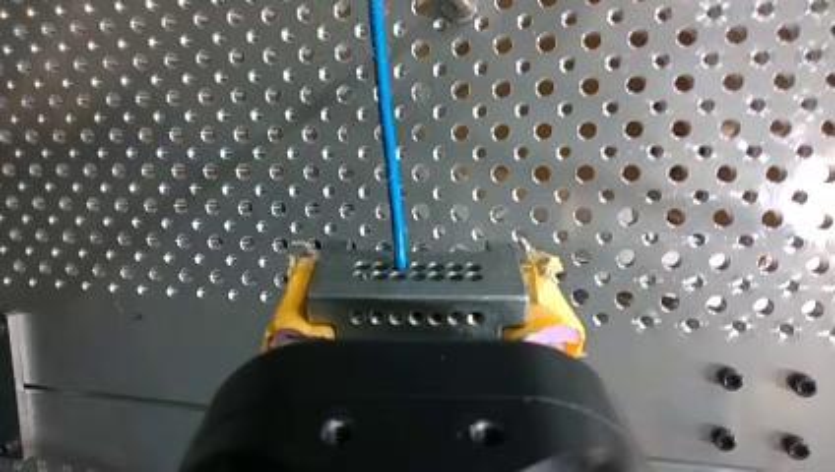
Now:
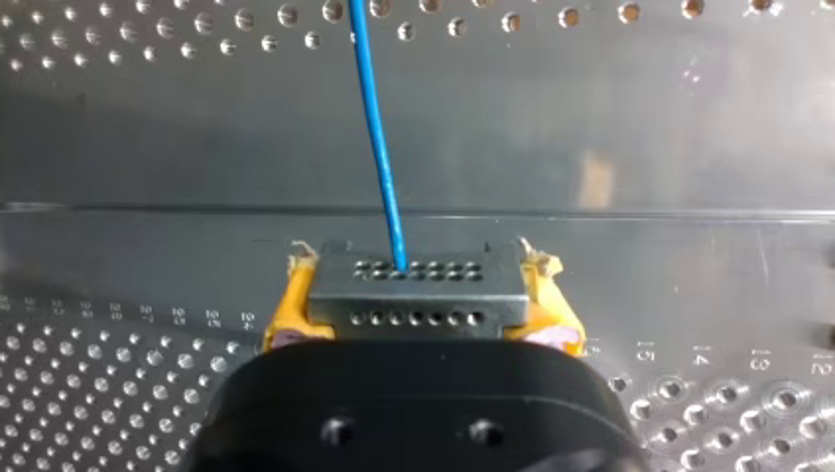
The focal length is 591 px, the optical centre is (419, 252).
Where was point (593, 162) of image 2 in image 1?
hidden
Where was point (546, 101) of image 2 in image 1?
hidden
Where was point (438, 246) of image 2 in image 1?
hidden
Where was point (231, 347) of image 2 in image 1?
out of view
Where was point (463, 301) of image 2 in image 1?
moved
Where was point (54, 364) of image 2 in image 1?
out of view
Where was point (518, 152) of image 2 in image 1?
hidden
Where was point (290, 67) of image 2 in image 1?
hidden
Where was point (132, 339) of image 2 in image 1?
out of view
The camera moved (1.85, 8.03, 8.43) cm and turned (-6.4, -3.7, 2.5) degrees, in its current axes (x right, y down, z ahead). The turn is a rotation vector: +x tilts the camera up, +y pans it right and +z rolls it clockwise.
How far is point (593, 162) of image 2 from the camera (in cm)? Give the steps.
In image 1: hidden, so can't triangulate
Estimated depth ≈ 24.2 cm
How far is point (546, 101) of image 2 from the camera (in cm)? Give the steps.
In image 1: hidden, so can't triangulate
Estimated depth ≈ 24.1 cm
